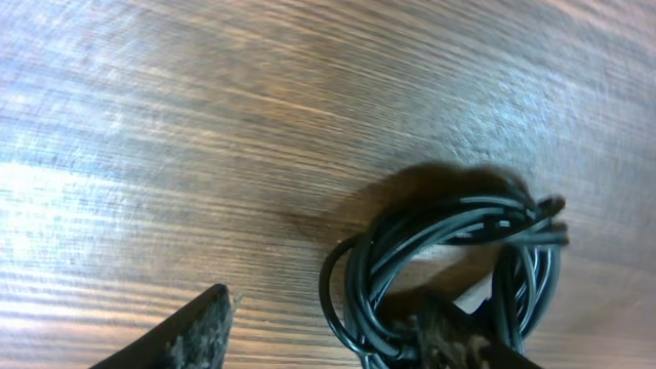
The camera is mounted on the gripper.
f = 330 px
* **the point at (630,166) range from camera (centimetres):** 12.9
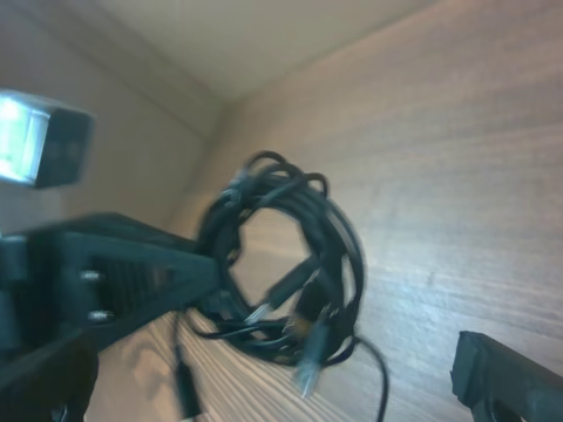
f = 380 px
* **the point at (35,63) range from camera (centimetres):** 78.1
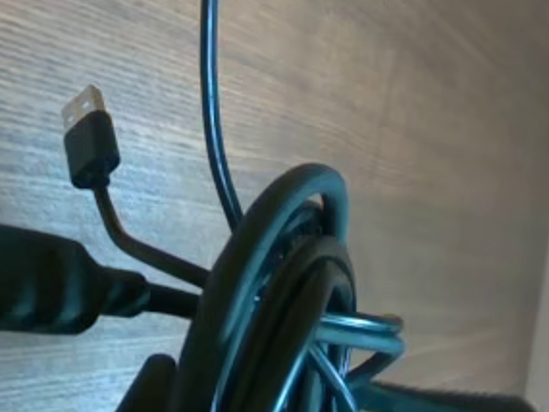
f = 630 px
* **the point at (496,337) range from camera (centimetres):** 69.5
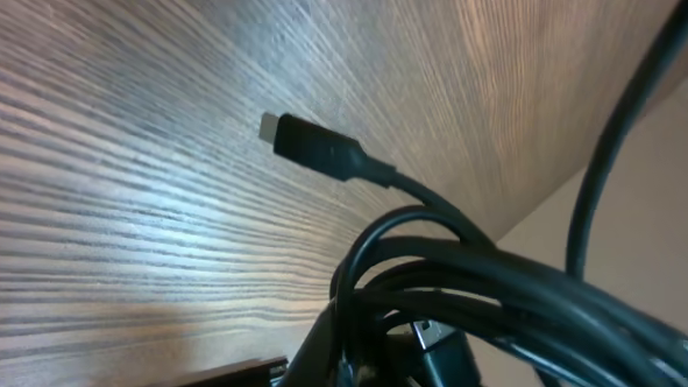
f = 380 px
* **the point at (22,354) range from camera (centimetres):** 18.0
